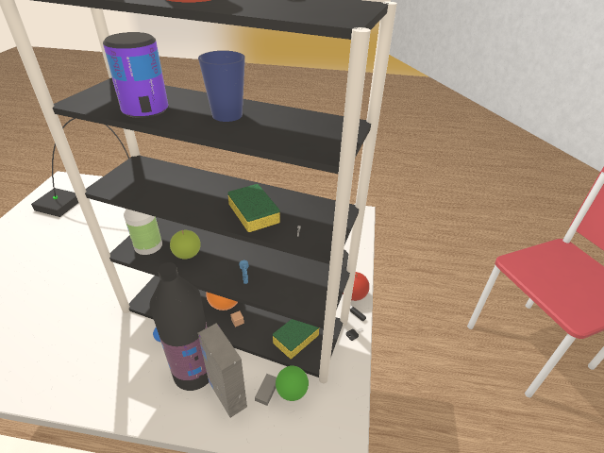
The ball seen at x=292, y=383 lies at roughly 782 millimetres from the camera.
Seen from the camera, the point at x=61, y=189 lies at a depth of 1382 millimetres.
The bottle seen at x=142, y=232 lies at roughly 844 millimetres from the camera.
From where the picture was taken, the sponge seen at x=254, y=208 is about 692 millimetres away.
Of the pair the point at x=371, y=217 and the point at x=162, y=335, the one farther out is the point at x=371, y=217.
The distance between the lens and the can seen at x=136, y=74 is 590 millimetres.
From the lens, the point at x=315, y=336 is about 919 millimetres away.
